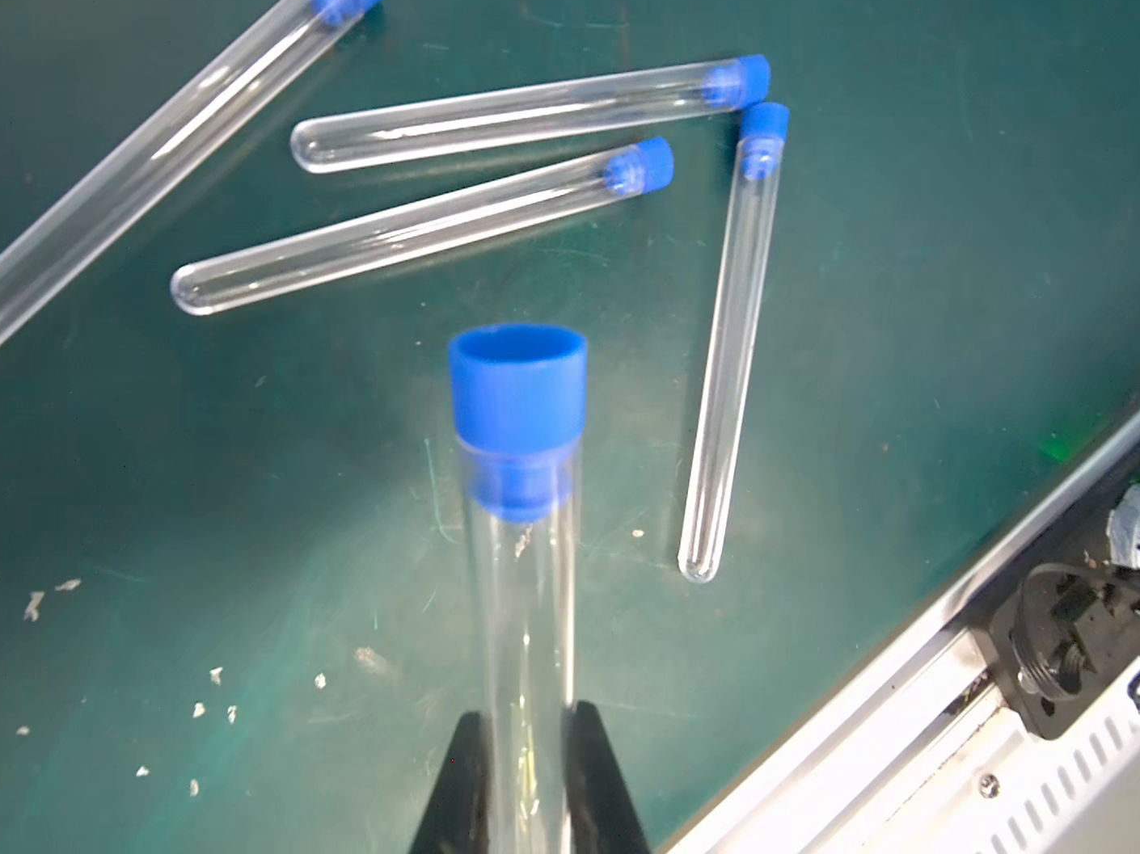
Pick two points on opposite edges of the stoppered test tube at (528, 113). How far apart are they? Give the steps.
Physical span ≈ 16.5 cm
Opposite edges: (292, 149), (769, 78)
Apparent span = √((769 − 292)² + (149 − 78)²) = 482 px
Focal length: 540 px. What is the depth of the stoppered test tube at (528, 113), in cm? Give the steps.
Distance = focal length × physical span / apparent span = 540 × 16.5 / 482 = 18.5 cm
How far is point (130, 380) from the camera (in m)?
0.160
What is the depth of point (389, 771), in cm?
18.3
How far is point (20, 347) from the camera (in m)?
0.153
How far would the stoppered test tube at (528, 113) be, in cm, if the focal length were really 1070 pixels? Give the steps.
Distance = focal length × physical span / apparent span = 1070 × 16.5 / 482 = 36.6 cm
